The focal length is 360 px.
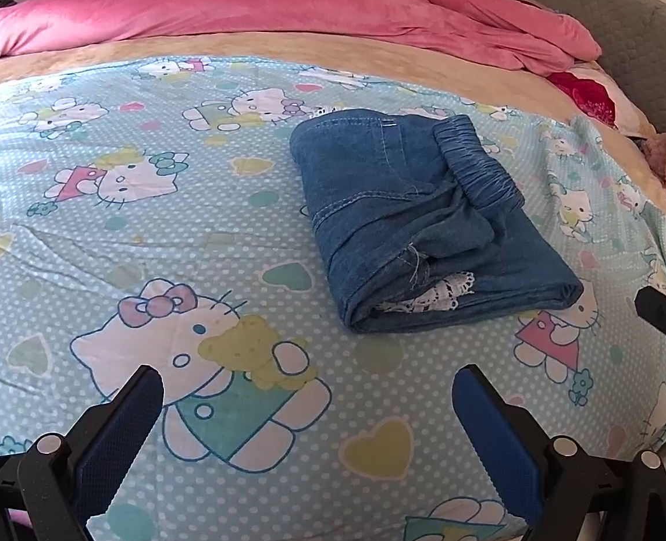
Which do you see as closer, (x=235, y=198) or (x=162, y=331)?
(x=162, y=331)

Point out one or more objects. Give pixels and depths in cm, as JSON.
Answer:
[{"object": "pink duvet", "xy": [282, 12], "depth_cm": 59.9}, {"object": "light-blue cartoon-cat sheet", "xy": [85, 227], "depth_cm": 21.1}]

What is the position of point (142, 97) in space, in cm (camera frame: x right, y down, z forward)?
(-22.1, -20.7, 34.6)

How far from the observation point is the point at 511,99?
0.593m

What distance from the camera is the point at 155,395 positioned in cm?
9.8

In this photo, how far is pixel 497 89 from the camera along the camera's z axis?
2.014 ft

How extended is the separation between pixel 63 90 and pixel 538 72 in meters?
1.246

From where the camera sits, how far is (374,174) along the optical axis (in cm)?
22.4

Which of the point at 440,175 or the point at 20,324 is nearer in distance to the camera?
the point at 20,324

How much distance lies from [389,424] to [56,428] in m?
0.168

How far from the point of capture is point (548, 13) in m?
0.787

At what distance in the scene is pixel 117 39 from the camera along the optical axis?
52.4cm

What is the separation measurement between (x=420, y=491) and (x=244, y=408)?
97 mm

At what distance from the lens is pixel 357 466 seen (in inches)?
5.92

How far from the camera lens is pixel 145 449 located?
13.4 centimetres

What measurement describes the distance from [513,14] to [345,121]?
41.13 inches

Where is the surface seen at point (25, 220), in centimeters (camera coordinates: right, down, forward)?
(-23.9, -4.1, 20.1)

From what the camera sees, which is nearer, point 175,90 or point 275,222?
point 275,222
